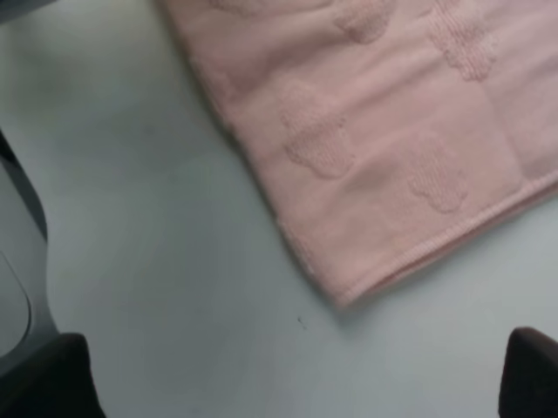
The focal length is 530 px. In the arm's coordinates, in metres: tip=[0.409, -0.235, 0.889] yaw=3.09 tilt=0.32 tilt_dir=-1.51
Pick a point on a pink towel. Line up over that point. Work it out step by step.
Pink towel: pixel (366, 114)
Spot straight below the gripper: (286, 249)
Offset right in the picture ≈ 0.036 m
Offset up in the picture ≈ 0.065 m
Picture right, in the arm's axes = (cos(yaw), sin(yaw)) = (cos(3.09), sin(3.09)) = (-0.999, 0.052)
Picture up, in the arm's axes = (-sin(yaw), cos(yaw)) = (-0.052, -0.999)
Move = offset right · picture right + offset up · picture up = 0.036 · (-0.999, 0.052) + 0.065 · (-0.052, -0.999) = (-0.039, -0.063) m
Target = tip + move = (0.409, -0.235) + (-0.039, -0.063) = (0.370, -0.298) m
Distance to move = √((-0.039)² + (-0.063)²) = 0.074 m
Already lined up (within 0.02 m)? 0.074 ≥ 0.02, so no
